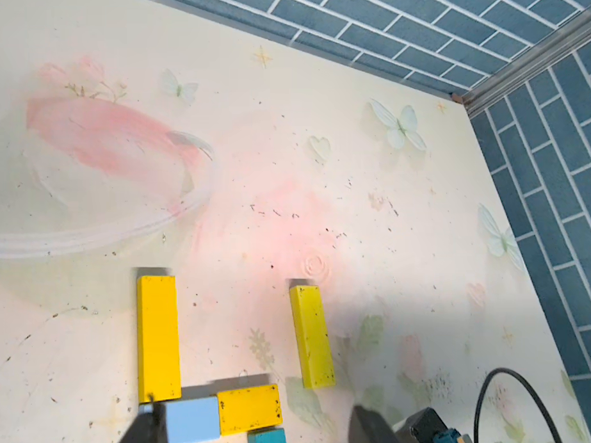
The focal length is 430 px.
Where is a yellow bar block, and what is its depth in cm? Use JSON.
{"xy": [251, 410], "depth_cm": 35.5}
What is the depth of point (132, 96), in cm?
44.1
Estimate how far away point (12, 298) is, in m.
0.316
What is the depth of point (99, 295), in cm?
34.6
